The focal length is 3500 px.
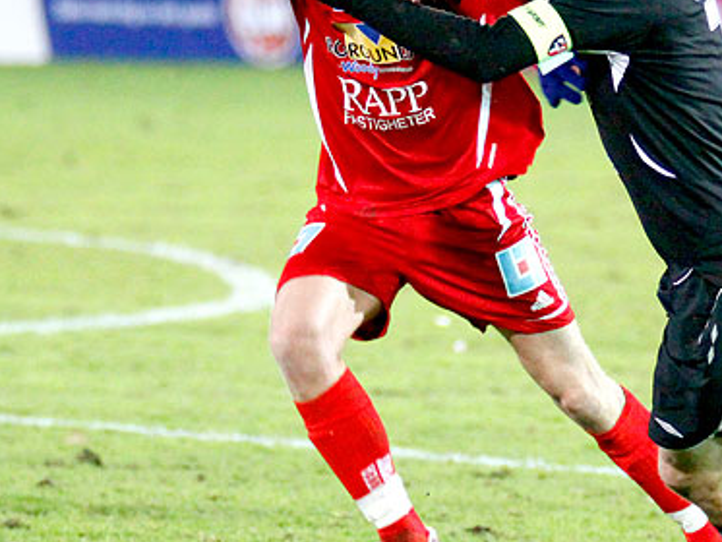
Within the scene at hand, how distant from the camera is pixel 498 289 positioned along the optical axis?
950 cm

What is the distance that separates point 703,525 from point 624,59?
5.75 ft

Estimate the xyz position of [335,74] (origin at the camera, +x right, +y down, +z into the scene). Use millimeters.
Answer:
(-69, -537, 9565)

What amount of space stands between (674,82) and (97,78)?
1307 inches

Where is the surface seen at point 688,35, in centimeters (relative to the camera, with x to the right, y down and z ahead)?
(76, -55, 813)

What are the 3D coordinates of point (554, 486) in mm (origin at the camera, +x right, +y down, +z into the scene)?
(639, 712, 11552)

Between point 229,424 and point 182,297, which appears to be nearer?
point 229,424

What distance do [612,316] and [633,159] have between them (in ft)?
28.9

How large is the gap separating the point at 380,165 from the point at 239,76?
108 ft

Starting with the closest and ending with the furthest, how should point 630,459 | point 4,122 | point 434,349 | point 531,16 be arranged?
point 531,16 → point 630,459 → point 434,349 → point 4,122

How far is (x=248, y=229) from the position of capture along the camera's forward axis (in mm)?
21625

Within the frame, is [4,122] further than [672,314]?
Yes

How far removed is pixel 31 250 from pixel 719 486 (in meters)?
11.9

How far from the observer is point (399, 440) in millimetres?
12568

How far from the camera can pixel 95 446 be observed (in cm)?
1236

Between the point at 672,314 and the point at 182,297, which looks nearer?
the point at 672,314

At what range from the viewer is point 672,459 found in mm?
8529

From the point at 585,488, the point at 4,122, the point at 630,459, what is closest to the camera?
the point at 630,459

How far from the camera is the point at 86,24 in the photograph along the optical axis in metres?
44.9

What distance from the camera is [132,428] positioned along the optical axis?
1281 centimetres

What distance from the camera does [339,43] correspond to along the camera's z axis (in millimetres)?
9438

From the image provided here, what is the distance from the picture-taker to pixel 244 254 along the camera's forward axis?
2002 centimetres

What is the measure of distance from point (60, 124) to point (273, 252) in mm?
12342
